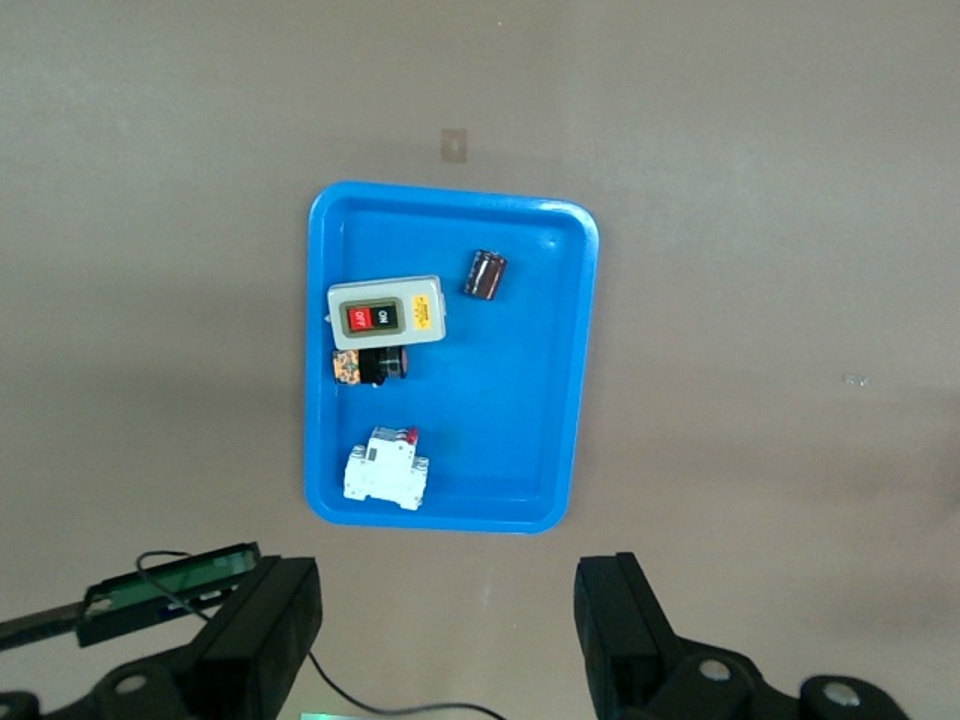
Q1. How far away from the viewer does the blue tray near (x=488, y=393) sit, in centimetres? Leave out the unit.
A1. 59.2

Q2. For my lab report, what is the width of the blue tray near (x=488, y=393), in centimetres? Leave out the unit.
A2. 26.2

